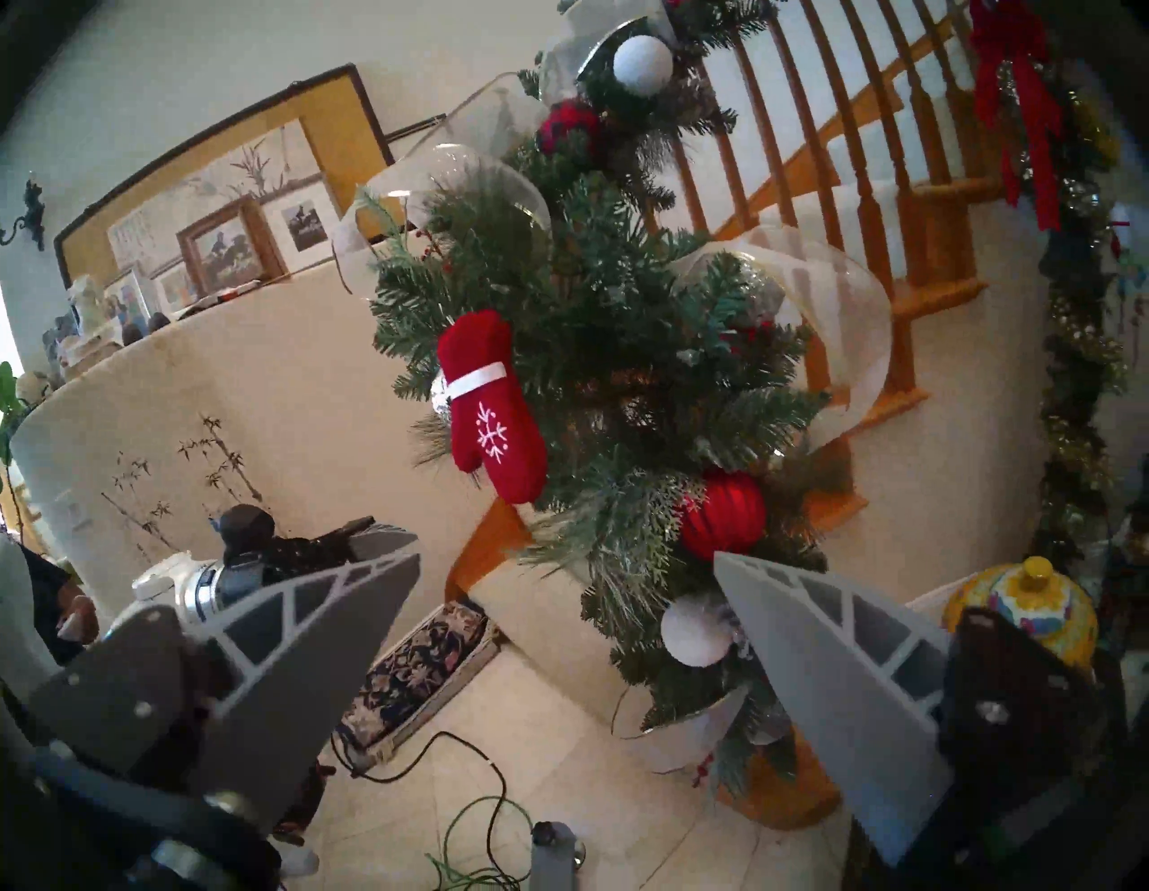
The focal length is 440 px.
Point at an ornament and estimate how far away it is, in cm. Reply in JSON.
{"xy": [496, 434], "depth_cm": 28.0}
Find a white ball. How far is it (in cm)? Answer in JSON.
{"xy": [644, 60], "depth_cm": 43.7}
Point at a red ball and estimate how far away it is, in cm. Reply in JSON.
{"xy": [728, 521], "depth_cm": 32.1}
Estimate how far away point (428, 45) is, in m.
1.46
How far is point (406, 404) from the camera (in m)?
1.58
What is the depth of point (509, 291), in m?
0.33
